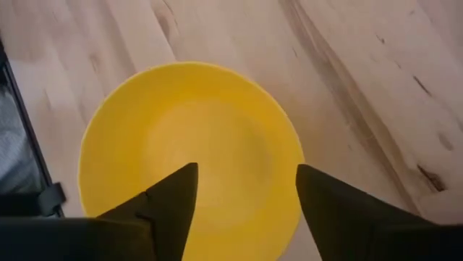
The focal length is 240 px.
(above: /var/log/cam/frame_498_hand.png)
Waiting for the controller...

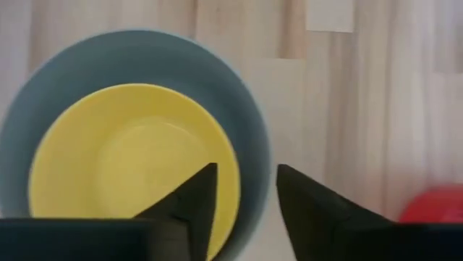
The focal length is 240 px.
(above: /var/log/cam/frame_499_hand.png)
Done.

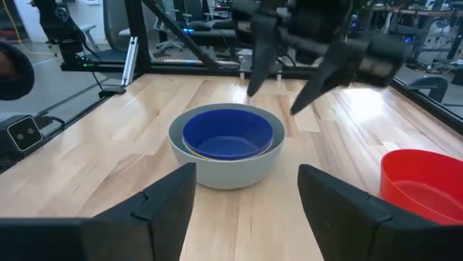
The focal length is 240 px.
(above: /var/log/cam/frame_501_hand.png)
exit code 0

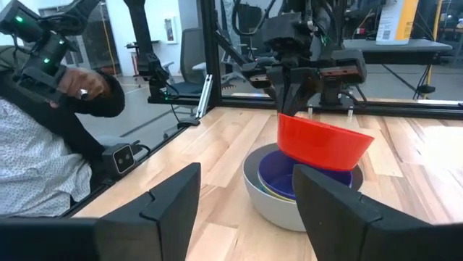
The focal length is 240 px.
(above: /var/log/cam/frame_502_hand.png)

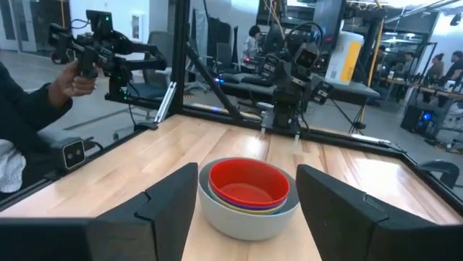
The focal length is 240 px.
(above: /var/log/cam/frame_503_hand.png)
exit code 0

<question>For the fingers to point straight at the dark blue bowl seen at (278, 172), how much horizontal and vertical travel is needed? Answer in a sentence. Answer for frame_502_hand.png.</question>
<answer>To face the dark blue bowl seen at (278, 172) head-on, the hand should translate 0.067 metres right and 0.133 metres down.</answer>
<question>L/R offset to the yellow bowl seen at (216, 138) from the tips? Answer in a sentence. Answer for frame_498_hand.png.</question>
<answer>To be in line with the yellow bowl seen at (216, 138), the fingertips should slide 0.020 metres left.</answer>
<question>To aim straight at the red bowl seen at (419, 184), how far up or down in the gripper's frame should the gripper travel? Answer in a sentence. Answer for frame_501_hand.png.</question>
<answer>From the hand camera's perspective, the red bowl seen at (419, 184) is offset from the gripper centerline by 0.114 metres down.</answer>
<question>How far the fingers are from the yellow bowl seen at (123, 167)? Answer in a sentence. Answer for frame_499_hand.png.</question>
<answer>The gap from the gripper tips to the yellow bowl seen at (123, 167) is around 0.105 metres.</answer>
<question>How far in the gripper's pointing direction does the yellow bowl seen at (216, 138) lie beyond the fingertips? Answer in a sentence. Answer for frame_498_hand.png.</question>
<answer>Along where the gripper points, the separation between its tips and the yellow bowl seen at (216, 138) is 0.063 metres.</answer>
